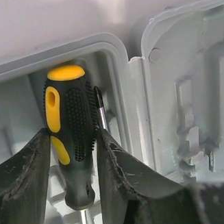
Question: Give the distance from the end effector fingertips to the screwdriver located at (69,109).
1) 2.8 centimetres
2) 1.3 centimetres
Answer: 1

